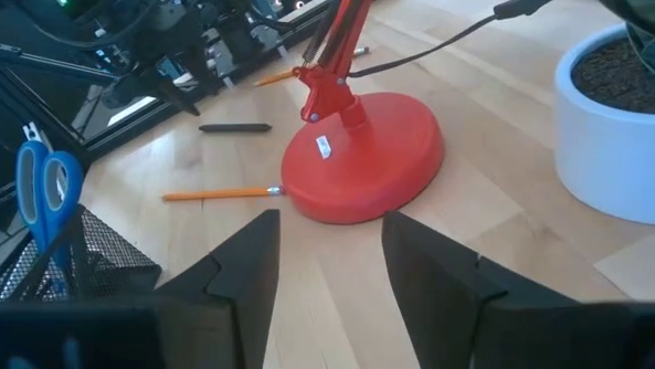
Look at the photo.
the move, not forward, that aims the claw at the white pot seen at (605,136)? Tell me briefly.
Go 139 millimetres to the right and 10 millimetres up.
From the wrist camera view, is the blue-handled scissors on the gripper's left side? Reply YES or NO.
YES
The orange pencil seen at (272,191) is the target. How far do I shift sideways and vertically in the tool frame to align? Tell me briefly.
You'd move 43 millimetres to the left and 87 millimetres down.
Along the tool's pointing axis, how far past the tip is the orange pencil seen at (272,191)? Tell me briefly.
230 millimetres from the fingertips.
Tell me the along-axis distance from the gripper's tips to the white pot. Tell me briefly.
About 78 millimetres along the axis.
